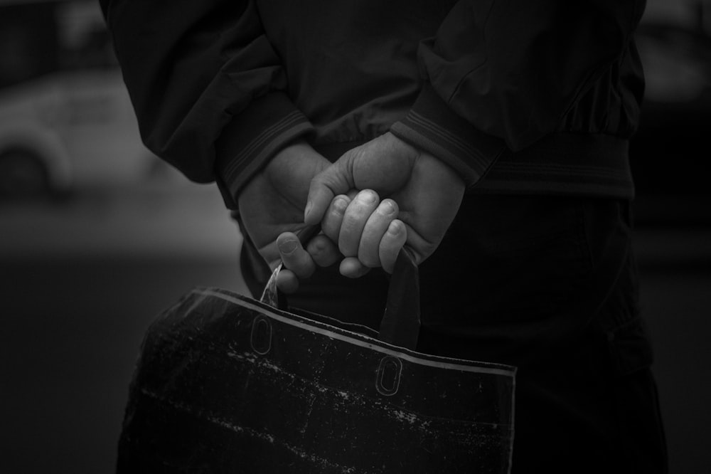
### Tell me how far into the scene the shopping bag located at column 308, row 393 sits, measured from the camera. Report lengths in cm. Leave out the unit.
88.9

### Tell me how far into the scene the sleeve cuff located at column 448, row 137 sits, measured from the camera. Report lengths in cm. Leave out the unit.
92.2

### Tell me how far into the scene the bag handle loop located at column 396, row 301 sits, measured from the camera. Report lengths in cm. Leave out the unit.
90.3

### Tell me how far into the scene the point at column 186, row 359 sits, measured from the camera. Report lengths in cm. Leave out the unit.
93.3

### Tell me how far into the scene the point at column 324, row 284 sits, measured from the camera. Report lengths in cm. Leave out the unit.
100.0

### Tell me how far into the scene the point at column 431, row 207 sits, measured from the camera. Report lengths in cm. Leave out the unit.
92.3

